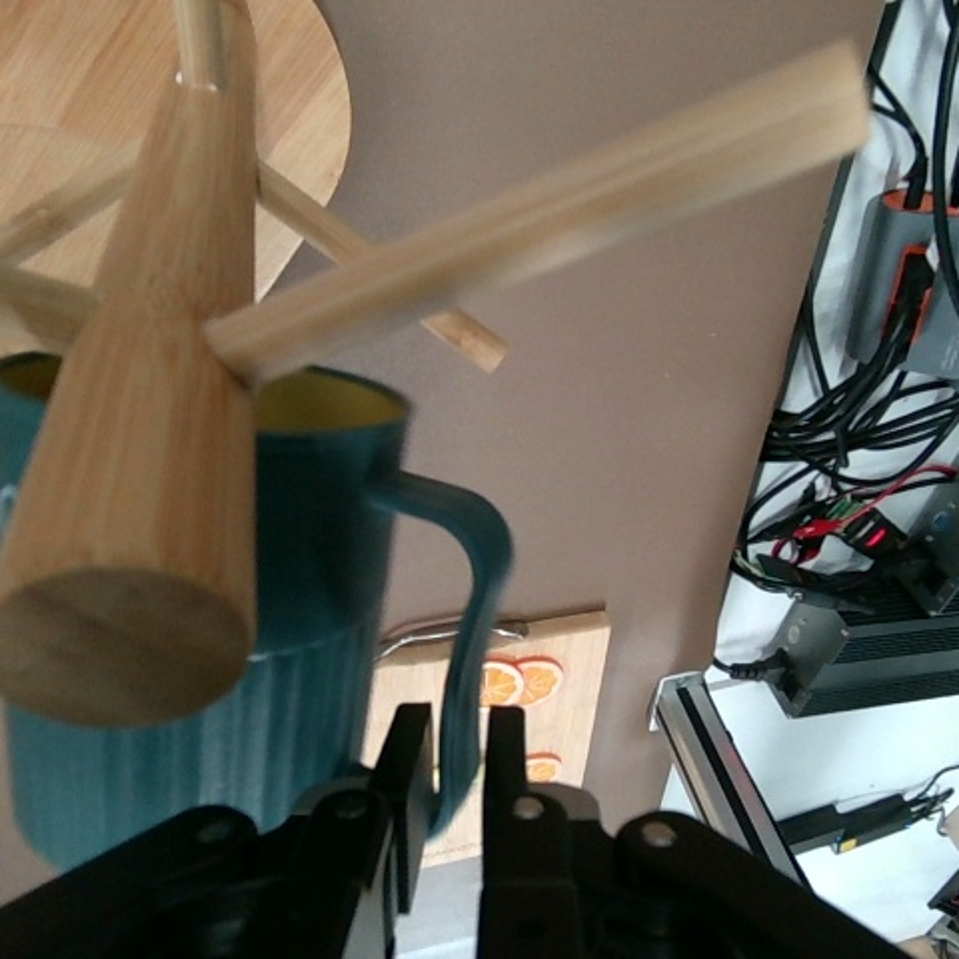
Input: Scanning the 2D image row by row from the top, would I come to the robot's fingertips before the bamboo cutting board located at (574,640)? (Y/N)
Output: N
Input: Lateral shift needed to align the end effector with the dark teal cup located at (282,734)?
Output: left: 30 millimeters
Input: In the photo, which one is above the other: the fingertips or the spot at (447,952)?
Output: the fingertips
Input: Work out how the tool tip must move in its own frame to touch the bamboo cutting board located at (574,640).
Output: right: 58 millimeters; down: 81 millimeters; forward: 388 millimeters
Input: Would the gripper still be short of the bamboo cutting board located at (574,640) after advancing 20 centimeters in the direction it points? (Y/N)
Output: Y
